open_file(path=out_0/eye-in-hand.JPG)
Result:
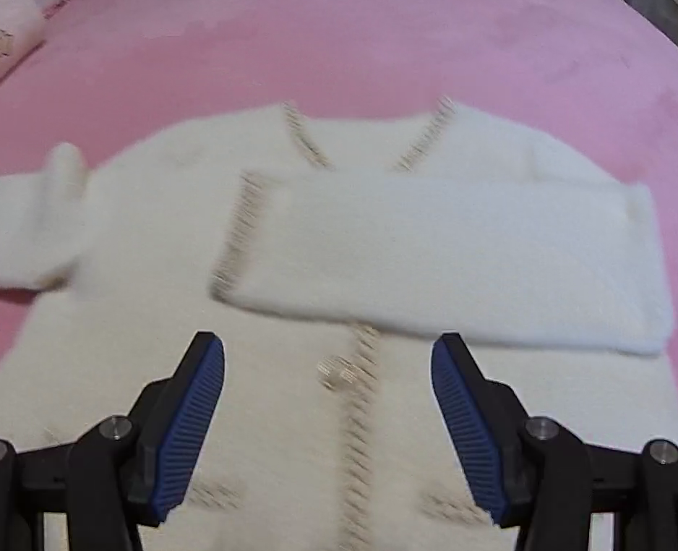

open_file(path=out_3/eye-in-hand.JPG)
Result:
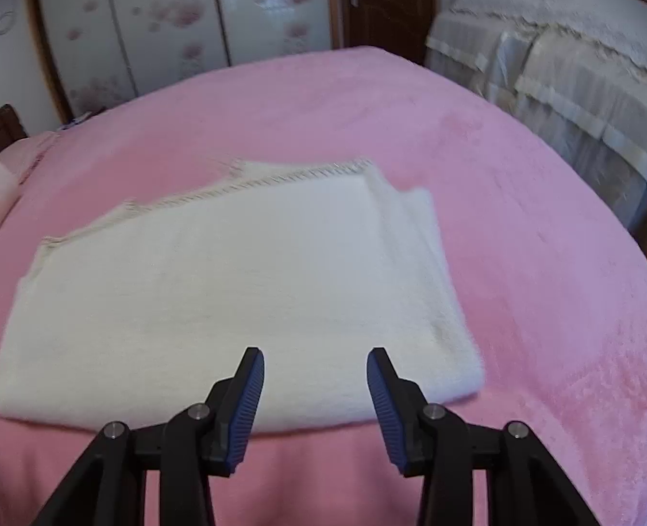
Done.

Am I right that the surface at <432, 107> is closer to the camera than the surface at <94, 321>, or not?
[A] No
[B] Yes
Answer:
A
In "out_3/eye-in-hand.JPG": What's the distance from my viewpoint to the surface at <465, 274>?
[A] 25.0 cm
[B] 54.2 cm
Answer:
A
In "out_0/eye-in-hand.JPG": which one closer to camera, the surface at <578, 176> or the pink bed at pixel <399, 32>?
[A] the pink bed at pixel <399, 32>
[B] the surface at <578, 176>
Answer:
B
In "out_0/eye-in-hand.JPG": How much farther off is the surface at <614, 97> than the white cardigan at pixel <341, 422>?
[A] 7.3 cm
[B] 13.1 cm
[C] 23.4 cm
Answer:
C
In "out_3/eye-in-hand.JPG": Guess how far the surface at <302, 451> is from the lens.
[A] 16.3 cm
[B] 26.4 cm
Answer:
A
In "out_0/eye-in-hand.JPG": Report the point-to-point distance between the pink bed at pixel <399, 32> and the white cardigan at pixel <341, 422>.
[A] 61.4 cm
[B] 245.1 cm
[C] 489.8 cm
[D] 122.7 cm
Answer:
A
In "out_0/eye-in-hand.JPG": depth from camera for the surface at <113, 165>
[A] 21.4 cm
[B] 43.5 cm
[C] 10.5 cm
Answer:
B
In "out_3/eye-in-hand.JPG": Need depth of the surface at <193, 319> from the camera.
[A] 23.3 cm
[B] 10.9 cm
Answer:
A
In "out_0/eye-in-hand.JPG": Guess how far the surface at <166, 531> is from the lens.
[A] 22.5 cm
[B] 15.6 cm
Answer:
A
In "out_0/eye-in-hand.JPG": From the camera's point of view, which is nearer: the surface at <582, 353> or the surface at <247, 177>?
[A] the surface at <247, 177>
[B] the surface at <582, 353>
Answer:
B
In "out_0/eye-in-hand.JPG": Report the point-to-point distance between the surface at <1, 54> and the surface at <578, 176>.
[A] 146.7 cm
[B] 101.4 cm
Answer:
B
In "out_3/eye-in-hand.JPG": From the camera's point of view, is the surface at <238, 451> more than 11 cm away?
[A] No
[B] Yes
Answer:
A
